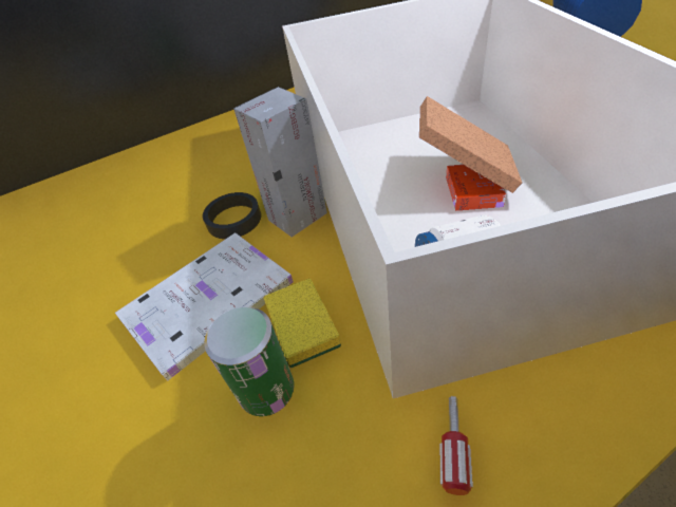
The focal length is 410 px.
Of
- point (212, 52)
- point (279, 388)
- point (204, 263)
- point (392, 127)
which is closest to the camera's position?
point (279, 388)

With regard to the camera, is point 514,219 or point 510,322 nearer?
point 510,322

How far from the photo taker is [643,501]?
110.1cm

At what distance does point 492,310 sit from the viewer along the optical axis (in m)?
0.38

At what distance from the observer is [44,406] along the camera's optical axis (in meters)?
0.51

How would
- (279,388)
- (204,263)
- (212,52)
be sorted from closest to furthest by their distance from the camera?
(279,388), (204,263), (212,52)

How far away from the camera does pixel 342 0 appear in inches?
39.64

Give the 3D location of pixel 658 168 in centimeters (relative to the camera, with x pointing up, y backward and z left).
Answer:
(10.5, -51.0, -39.5)

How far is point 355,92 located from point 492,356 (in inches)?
23.30

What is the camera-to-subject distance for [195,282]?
1.964 feet

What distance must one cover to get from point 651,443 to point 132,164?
967 millimetres

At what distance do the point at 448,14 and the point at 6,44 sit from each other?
795 millimetres

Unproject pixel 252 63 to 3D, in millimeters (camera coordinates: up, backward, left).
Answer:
(449, -980, 201)

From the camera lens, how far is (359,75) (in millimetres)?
805

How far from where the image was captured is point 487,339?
415 millimetres

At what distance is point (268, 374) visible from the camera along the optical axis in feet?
1.35

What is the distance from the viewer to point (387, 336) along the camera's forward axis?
388 millimetres

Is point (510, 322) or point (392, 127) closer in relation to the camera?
point (510, 322)

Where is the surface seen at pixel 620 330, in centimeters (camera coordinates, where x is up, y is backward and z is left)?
(-8.7, -47.0, -32.0)

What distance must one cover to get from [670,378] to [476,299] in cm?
26.1

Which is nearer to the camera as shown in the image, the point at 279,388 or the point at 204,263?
the point at 279,388

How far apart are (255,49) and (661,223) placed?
35.19 inches

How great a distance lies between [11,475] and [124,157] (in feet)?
2.16
